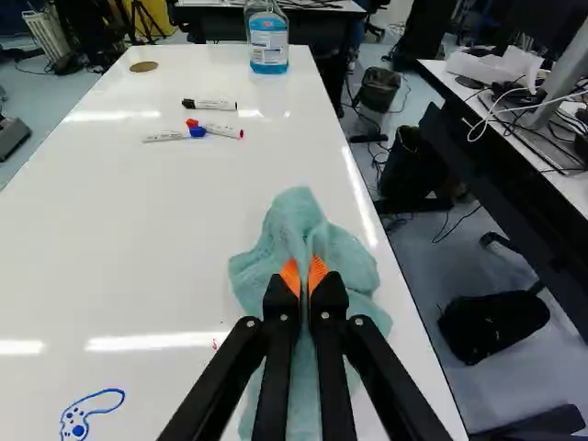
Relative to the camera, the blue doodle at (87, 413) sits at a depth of 18.6 cm.
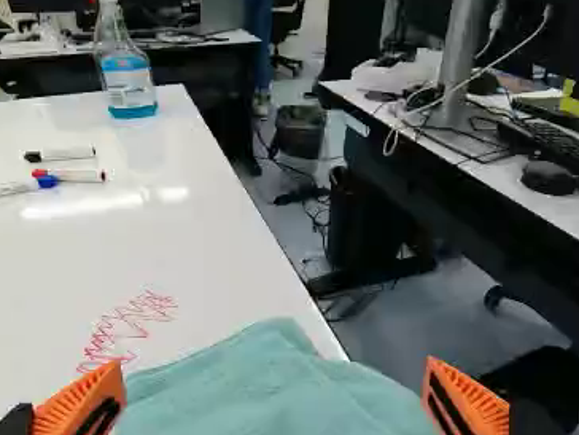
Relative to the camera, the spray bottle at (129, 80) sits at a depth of 86.6 cm.
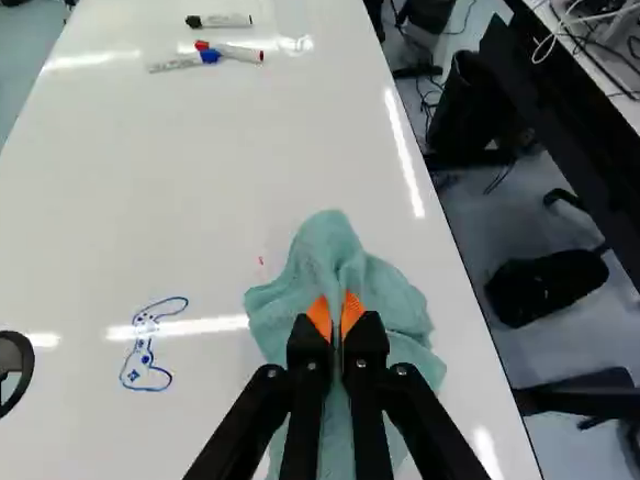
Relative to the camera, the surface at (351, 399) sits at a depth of 10.4 cm.
